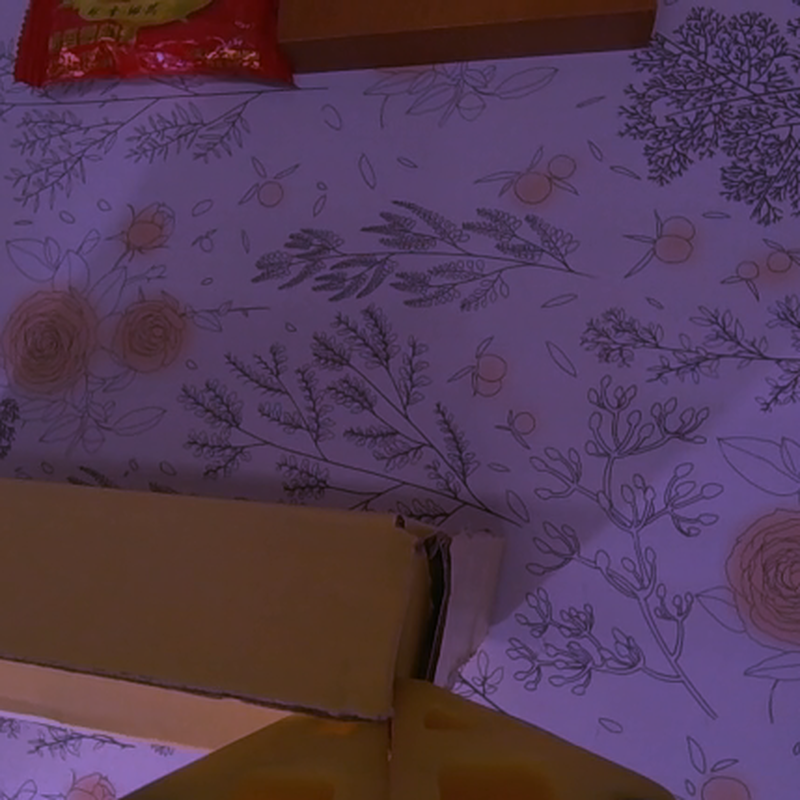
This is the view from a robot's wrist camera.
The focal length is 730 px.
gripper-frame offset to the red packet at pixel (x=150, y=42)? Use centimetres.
Left: 7.9 cm, up: 9.3 cm, forward: 22.0 cm
